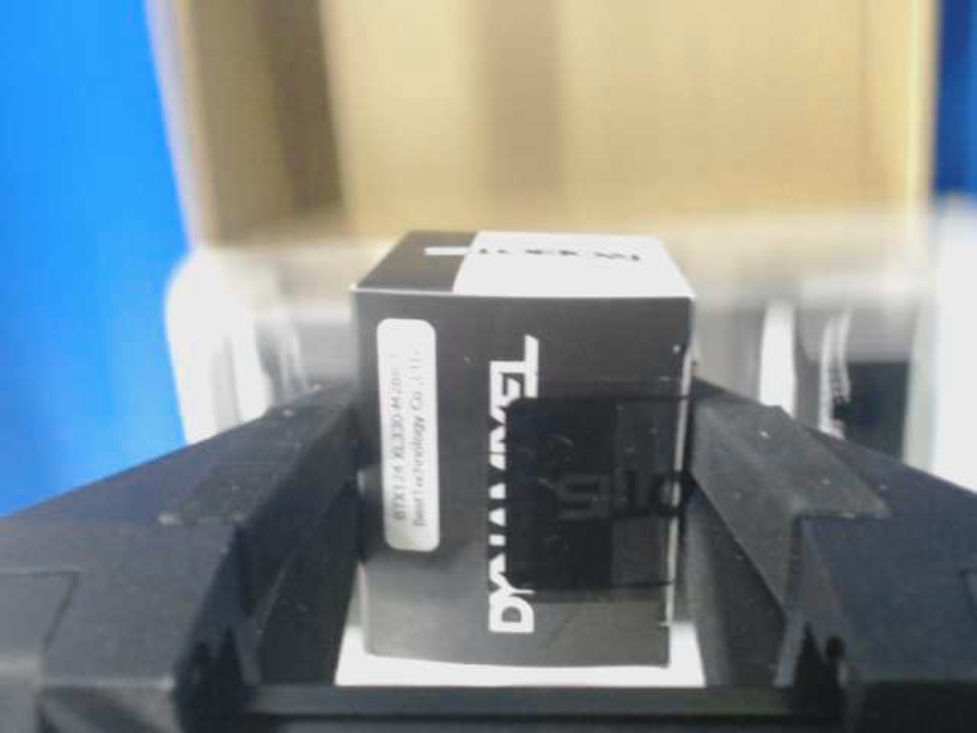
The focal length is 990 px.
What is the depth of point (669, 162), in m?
0.35
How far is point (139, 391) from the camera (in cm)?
41.1
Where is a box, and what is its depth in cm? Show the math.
Location: (521, 408)
Opposite edges: (362, 443), (681, 453)
Size in the image = √((681 − 362)² + (453 − 443)²) = 319 px
Real size ≈ 4.4 cm
Distance = focal length × real size / size in the image = 990 × 4.4 / 319 = 13.7 cm
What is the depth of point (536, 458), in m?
0.14
